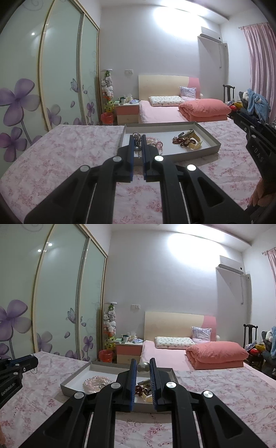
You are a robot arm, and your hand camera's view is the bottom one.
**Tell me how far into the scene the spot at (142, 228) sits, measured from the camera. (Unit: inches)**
78.1in

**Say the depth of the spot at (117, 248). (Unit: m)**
2.169m

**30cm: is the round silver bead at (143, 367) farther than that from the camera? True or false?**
False

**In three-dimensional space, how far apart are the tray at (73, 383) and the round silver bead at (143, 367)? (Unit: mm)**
322mm

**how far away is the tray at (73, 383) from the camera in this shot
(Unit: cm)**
32.7cm

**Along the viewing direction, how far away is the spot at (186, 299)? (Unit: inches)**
86.2in

